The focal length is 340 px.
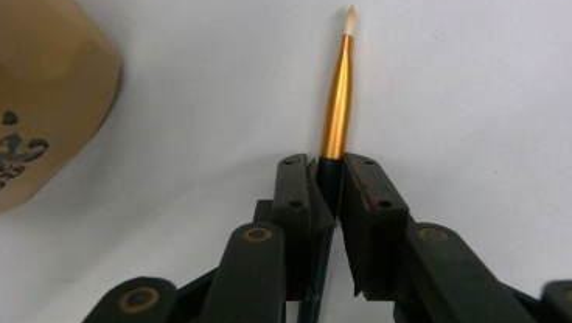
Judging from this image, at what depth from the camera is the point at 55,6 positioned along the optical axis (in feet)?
0.252

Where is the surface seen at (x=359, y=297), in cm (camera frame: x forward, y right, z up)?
(10.9, 2.4, -4.4)

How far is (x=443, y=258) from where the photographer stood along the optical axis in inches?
2.33

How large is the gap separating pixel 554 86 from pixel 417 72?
0.135ft

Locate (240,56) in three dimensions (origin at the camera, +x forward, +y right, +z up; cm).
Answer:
(10.0, -1.4, 3.1)

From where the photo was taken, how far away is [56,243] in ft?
0.356

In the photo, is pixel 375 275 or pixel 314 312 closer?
pixel 375 275

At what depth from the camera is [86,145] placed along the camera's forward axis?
10.6 cm

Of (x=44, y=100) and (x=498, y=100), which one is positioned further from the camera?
(x=498, y=100)

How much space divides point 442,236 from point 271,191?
53mm

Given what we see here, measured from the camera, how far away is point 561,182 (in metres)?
0.102

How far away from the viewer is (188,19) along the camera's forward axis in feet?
0.325

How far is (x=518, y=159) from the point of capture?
102 millimetres

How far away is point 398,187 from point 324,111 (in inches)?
1.30

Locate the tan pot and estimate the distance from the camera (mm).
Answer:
(17,89), 65 mm

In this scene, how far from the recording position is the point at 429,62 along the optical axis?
0.324 ft

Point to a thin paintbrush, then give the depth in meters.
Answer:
(336, 106), 0.099 meters

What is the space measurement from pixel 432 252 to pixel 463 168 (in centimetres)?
5.2
